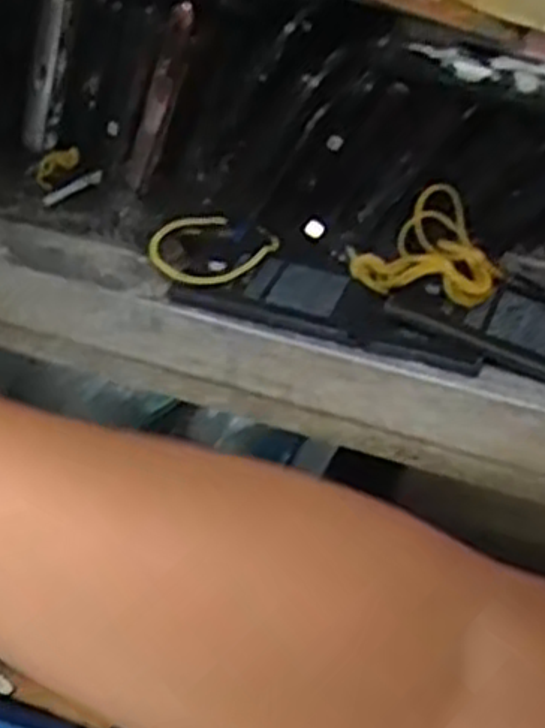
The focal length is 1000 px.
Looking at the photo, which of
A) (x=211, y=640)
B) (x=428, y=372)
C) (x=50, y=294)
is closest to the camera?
(x=211, y=640)

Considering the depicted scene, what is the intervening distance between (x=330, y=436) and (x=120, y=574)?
93 mm

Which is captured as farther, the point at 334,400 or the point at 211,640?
the point at 334,400

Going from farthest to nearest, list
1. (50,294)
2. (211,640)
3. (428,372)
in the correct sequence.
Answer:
1. (50,294)
2. (428,372)
3. (211,640)

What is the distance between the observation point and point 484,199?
352 mm

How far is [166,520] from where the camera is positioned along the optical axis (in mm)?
287

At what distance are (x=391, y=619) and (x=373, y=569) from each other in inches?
0.59

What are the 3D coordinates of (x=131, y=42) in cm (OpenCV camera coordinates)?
(-4.9, -11.0, 36.0)

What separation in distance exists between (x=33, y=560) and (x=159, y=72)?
17.6cm

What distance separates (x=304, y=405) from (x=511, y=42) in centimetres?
13.2

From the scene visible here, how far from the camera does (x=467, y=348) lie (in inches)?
12.30

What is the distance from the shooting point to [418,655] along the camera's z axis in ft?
0.91

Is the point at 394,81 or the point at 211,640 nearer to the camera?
the point at 211,640

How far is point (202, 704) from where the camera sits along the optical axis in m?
0.29

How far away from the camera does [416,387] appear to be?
1.028 feet

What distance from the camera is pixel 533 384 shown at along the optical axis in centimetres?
30.9

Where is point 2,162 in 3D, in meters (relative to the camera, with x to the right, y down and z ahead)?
(-0.103, -0.076, 0.394)

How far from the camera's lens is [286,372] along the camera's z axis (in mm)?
329

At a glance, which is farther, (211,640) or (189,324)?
(189,324)

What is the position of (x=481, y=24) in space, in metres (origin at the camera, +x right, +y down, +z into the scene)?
(0.066, -0.106, 0.324)

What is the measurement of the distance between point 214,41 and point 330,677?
21.1cm

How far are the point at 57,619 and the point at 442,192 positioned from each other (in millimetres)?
185

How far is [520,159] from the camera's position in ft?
1.09
